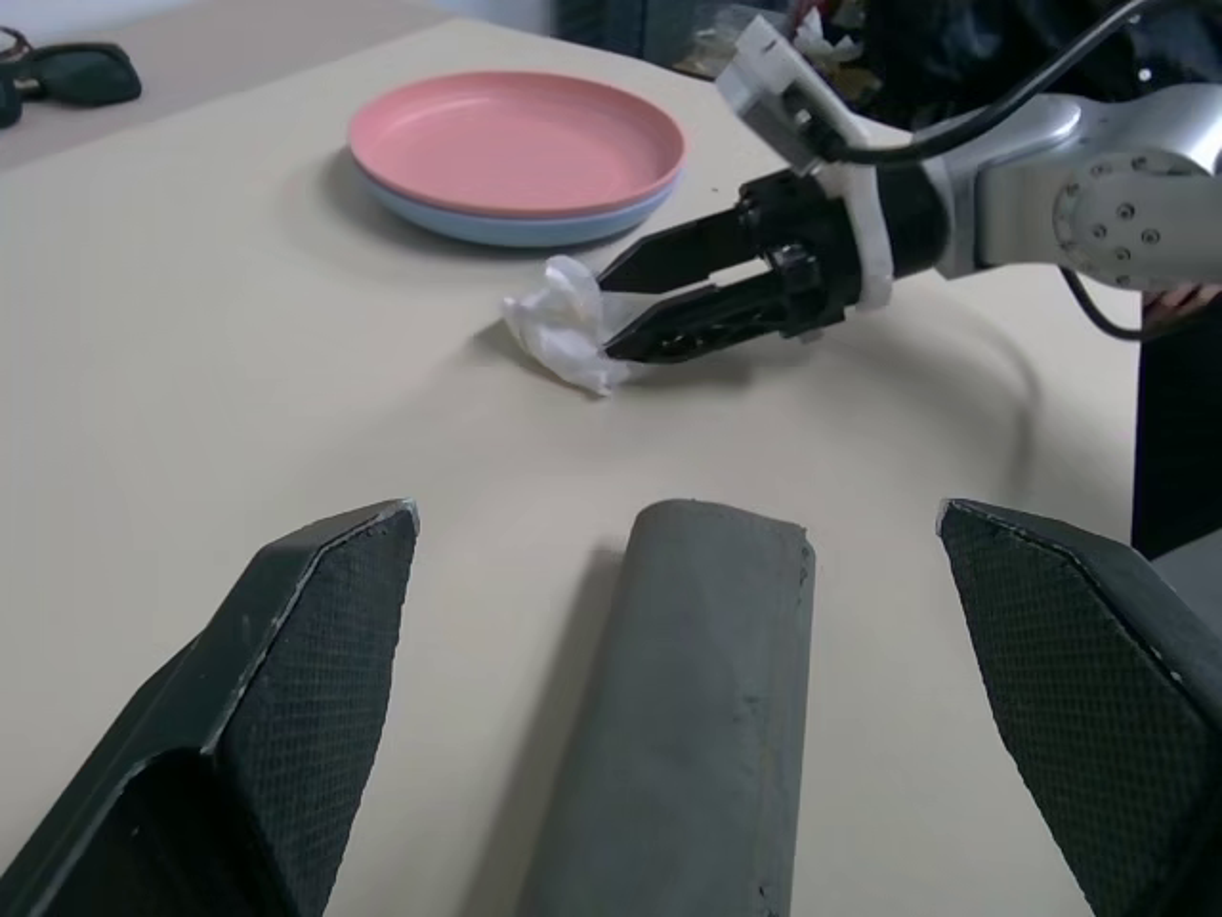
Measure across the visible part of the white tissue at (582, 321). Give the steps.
Real size ≈ 3.9 cm
Edge pixels: (554, 372), (600, 291)
Apparent size = √((600 − 554)² + (372 − 291)²) = 93 px
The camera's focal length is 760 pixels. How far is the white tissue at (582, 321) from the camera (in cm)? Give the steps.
Distance = focal length × real size ÷ apparent size = 760 × 3.9 ÷ 93 = 31.9 cm
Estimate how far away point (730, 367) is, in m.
0.34
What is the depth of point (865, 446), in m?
0.31
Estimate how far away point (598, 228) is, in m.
0.39
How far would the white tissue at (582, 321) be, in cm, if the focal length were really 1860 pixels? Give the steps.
Distance = focal length × real size ÷ apparent size = 1860 × 3.9 ÷ 93 = 78.0 cm
